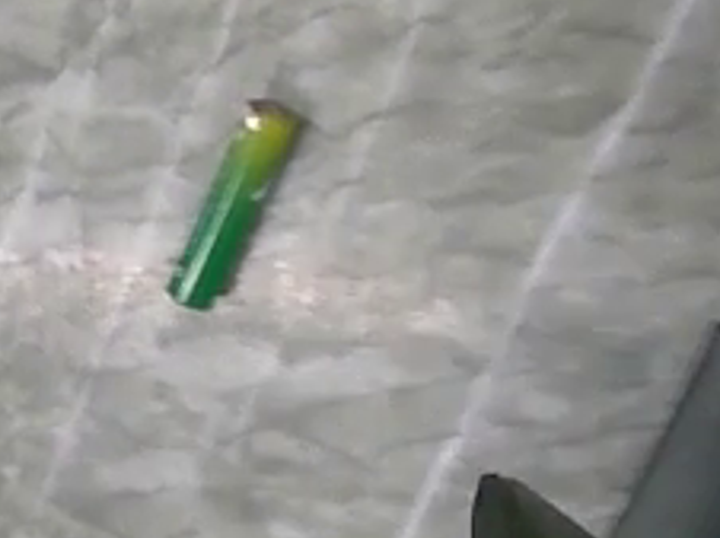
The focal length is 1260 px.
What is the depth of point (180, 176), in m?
0.253
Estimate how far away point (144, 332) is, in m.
0.267
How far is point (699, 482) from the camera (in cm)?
23.2
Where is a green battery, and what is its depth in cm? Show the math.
Pixel: (253, 160)
Edge pixels: (185, 308), (280, 106)
Span in the image = √((280 - 185)² + (308 - 106)²) = 223 px
True span ≈ 4.5 cm
Distance = focal length · true span / span in the image = 1260 · 4.5 / 223 = 25.4 cm
